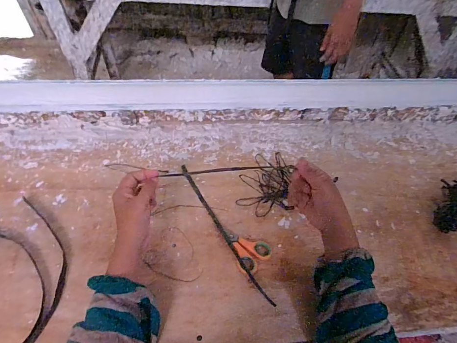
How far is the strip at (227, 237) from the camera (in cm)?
52.2
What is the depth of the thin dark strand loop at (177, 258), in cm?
49.0
